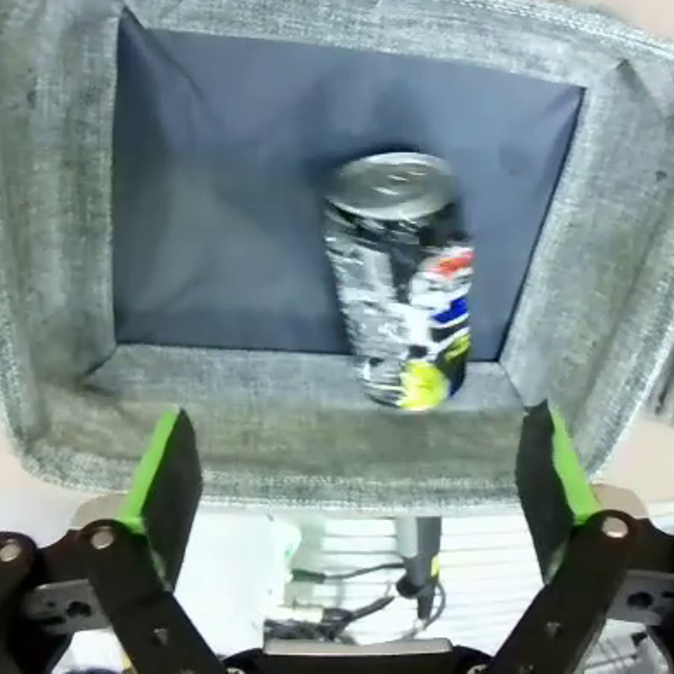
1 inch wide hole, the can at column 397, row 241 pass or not no
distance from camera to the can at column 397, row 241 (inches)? 10.0 inches
